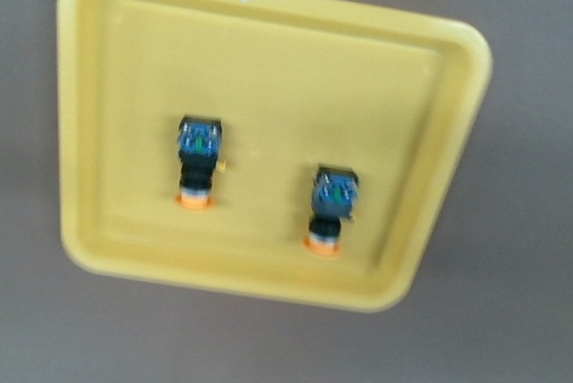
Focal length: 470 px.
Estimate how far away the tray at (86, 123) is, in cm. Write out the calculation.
True size ≈ 33.4 cm
Edges: (58, 110), (453, 173)
Apparent size = √((453 − 58)² + (173 − 110)²) = 400 px
Distance from the camera = focal length × true size / apparent size = 470 × 33.4 / 400 = 39.2 cm
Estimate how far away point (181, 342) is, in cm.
52.5
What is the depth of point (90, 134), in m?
0.41
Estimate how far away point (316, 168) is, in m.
0.43
